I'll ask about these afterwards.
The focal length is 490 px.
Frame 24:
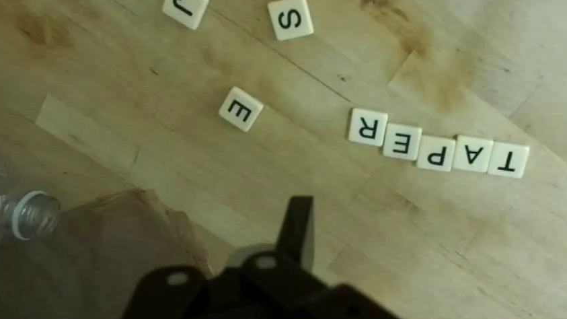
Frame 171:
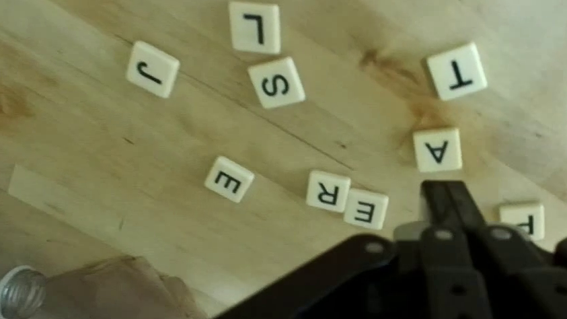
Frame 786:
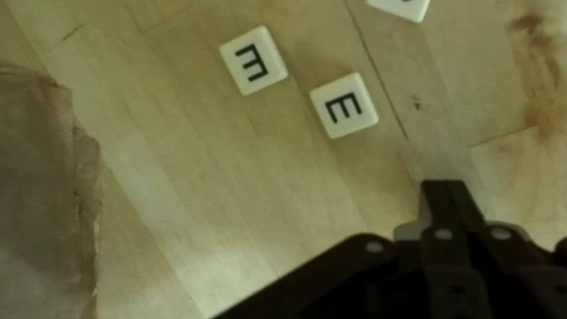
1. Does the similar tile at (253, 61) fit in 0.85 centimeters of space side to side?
no
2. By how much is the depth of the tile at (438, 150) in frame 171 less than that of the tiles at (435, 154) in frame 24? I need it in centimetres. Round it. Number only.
6
